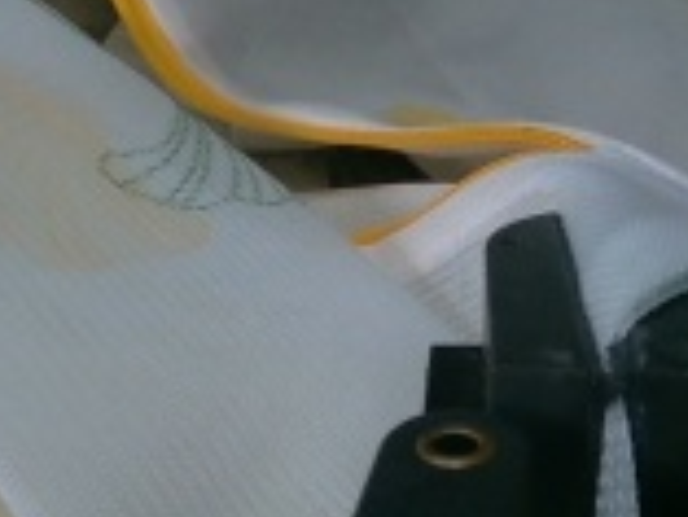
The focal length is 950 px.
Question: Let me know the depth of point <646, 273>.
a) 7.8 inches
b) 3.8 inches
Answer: b

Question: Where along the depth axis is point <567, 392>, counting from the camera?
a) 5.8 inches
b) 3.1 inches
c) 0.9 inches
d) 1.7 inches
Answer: b

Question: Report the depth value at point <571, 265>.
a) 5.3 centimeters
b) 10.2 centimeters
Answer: b

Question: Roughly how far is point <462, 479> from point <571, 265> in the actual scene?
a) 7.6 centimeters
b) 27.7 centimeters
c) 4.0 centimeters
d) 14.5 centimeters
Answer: c

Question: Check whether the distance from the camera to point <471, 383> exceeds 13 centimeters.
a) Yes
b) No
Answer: b

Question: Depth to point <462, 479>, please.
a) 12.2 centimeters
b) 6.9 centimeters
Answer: b

